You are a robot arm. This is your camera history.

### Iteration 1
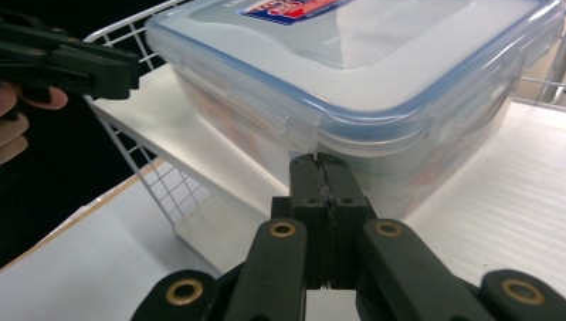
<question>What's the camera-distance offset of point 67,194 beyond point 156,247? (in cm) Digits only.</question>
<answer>76.7</answer>
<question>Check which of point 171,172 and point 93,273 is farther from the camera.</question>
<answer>point 171,172</answer>
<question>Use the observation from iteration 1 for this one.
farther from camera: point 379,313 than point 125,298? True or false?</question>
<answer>False.</answer>
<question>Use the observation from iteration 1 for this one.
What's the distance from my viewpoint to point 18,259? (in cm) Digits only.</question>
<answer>44.0</answer>

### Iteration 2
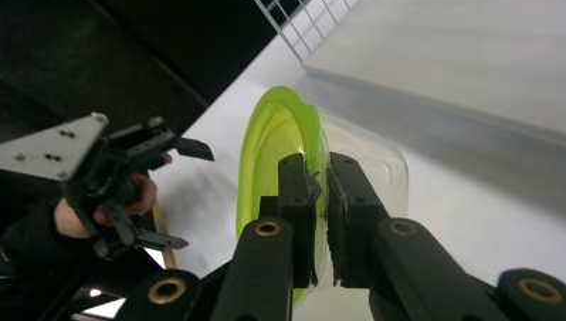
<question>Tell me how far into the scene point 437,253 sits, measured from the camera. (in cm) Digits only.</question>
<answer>6.1</answer>
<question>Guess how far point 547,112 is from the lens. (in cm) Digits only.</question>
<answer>17.4</answer>
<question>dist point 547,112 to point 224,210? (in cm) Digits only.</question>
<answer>28.0</answer>
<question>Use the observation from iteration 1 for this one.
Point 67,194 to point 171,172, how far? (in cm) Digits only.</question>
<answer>91.8</answer>

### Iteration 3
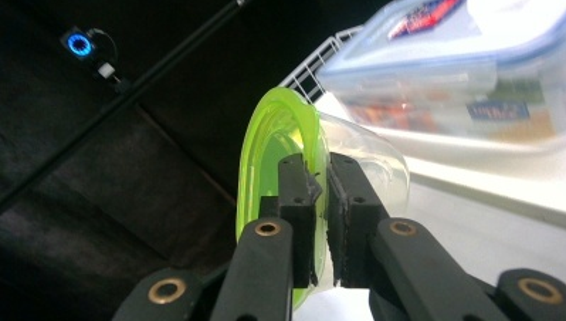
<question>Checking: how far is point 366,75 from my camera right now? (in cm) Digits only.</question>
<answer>22.5</answer>
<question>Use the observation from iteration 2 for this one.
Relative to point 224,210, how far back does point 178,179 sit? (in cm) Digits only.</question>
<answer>10.1</answer>
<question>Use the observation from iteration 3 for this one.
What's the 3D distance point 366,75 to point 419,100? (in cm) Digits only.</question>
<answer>4.3</answer>
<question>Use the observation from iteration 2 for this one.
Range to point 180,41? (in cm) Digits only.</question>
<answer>115.8</answer>
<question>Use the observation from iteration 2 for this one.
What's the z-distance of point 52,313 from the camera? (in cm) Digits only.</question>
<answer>43.8</answer>
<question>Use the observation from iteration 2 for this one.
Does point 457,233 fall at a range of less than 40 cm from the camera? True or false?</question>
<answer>True.</answer>
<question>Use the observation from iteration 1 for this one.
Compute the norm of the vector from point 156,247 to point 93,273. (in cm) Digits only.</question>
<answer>8.4</answer>
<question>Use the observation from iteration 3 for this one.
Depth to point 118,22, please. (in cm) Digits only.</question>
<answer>106.9</answer>
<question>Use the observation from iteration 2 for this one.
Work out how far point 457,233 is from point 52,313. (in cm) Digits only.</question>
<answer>52.9</answer>
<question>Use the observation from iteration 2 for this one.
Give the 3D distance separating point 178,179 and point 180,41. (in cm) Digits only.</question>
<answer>89.3</answer>
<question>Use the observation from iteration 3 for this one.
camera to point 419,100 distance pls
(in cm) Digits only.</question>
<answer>20.2</answer>
